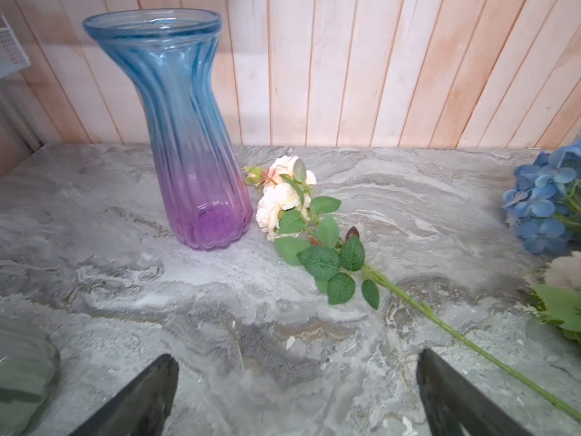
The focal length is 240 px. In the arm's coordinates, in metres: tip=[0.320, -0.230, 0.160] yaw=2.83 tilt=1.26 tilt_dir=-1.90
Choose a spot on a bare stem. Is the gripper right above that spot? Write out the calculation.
Bare stem: pixel (444, 324)
Going straight down, the gripper lands at: (287, 432)
Offset right in the image ≈ 0.166 m
Offset up in the image ≈ 0.083 m
Image right, in the arm's axes = (cos(yaw), sin(yaw)) = (cos(2.83), sin(2.83)) = (-0.952, 0.307)
Image up, in the arm's axes = (-sin(yaw), cos(yaw)) = (-0.307, -0.952)
Move = offset right × image right + offset up × image up = 0.166 × (-0.952, 0.307) + 0.083 × (-0.307, -0.952) = (-0.184, -0.028) m
Target = tip + move = (0.320, -0.230) + (-0.184, -0.028) = (0.136, -0.258) m
Distance to move = √((-0.184)² + (-0.028)²) = 0.186 m
Lined up (within 0.02 m)? 0.186 ≥ 0.02, so no
